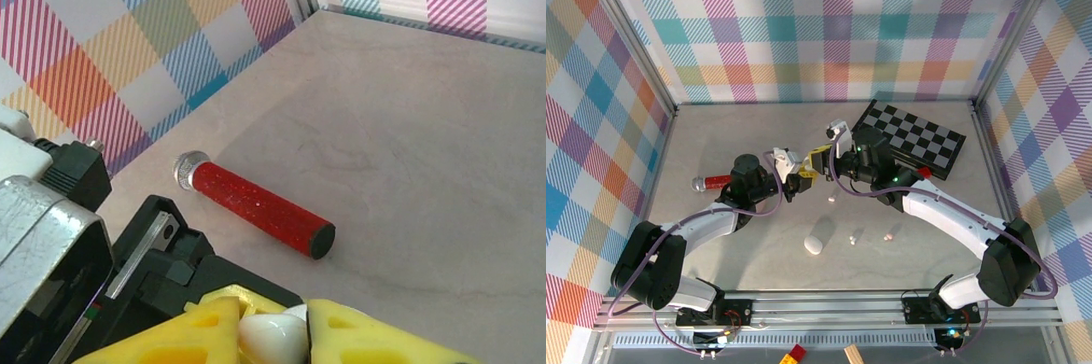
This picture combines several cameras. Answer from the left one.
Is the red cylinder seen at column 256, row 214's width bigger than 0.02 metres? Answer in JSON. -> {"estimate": true}
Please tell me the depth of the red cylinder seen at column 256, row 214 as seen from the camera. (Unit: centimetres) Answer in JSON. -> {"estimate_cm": 43.6}
